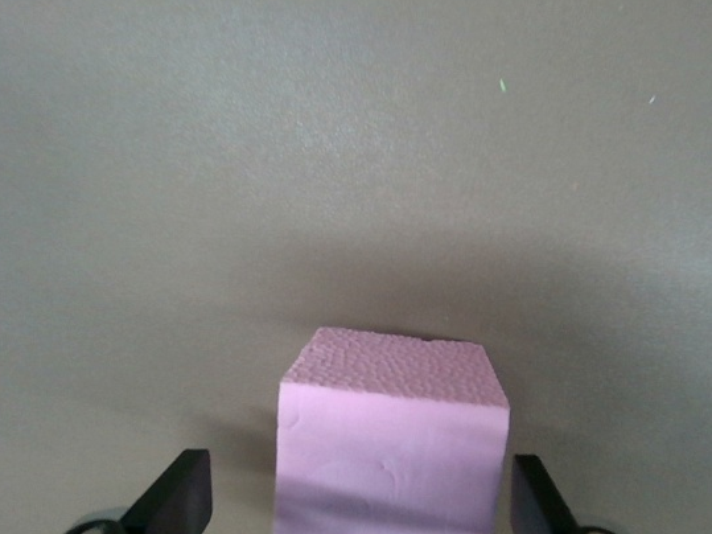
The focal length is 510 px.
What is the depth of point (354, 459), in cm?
13.5
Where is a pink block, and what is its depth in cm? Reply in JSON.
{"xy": [391, 479], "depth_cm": 13.5}
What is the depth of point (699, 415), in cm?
18.9
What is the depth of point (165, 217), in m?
0.184
